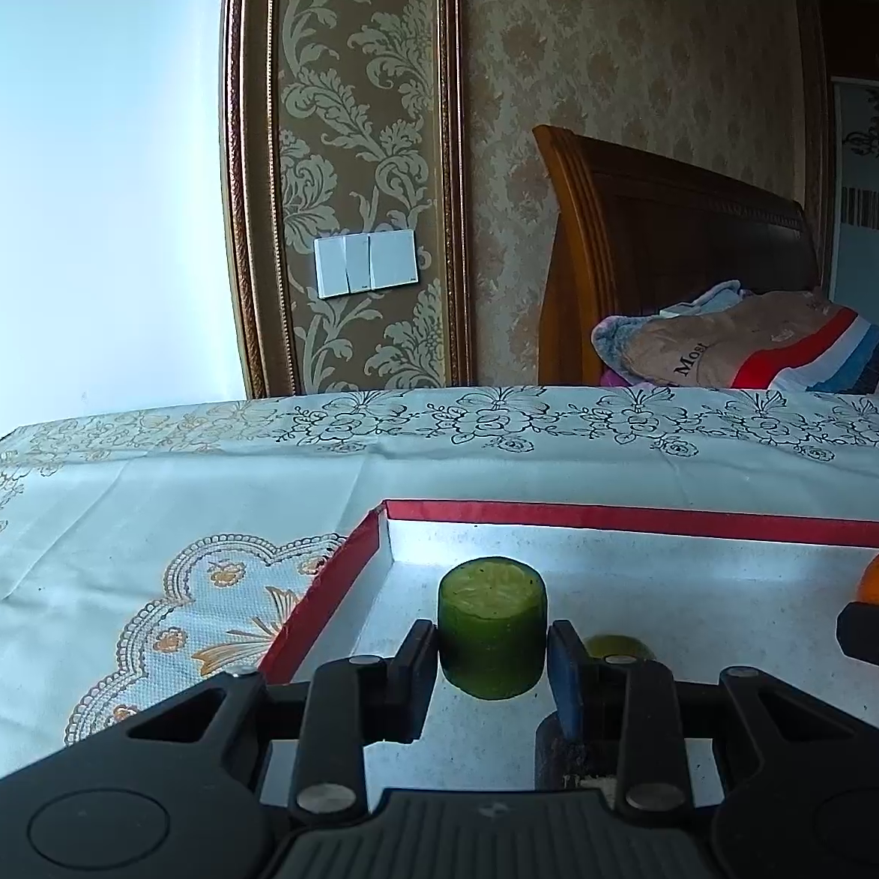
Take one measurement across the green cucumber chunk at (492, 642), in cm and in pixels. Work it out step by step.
Real span ≈ 4.0 cm
Opposite edges: (492, 557), (492, 700)
Apparent span = 700 - 557 = 143 px
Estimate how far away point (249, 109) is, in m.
0.55
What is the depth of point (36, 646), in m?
0.20
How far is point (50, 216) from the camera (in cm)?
47.9
